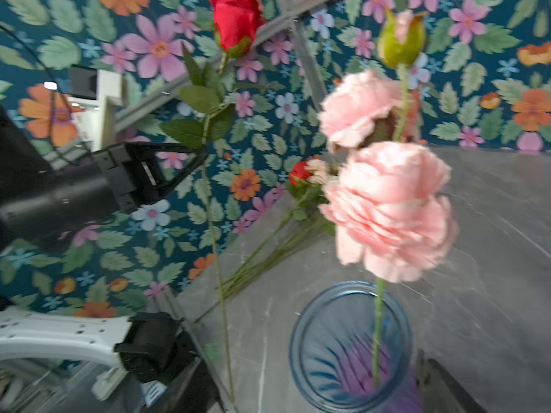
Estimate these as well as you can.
Operator: Say the depth of the red rose at (235, 36). A rough figure will do. Spell it out.
Robot: twenty-nine centimetres
Operator: Q: in the gripper frame, how should the end effector translate to align with the red rose at (235, 36)? A rough figure will do. Spell it out.
Robot: eight centimetres to the left; twelve centimetres up
Operator: how far away is the vase at (329, 351) from the camera in this shot
A rough figure will do. Spell it out.
Robot: twenty-five centimetres
